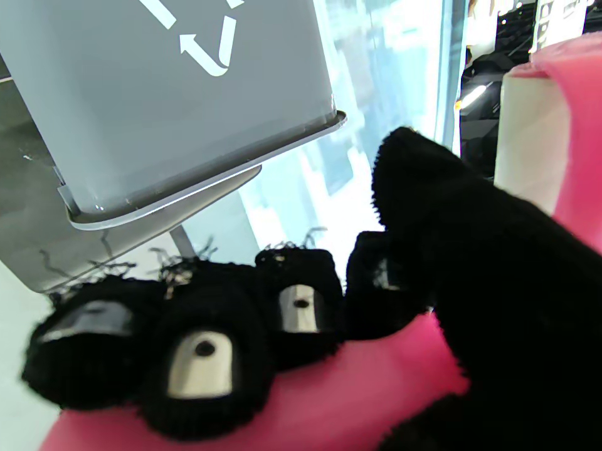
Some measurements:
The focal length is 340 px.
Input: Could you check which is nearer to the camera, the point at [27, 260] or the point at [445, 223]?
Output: The point at [445, 223]
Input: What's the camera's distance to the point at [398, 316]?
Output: 8.3 centimeters
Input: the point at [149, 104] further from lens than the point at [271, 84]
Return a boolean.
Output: False
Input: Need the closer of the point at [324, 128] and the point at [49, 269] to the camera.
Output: The point at [324, 128]
